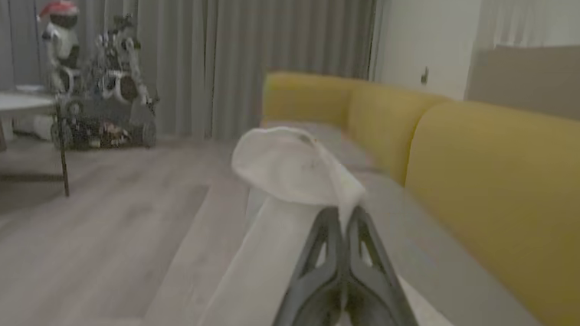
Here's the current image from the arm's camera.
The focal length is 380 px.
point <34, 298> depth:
1.16 meters
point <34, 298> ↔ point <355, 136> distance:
1.77 meters
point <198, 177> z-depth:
2.40 meters
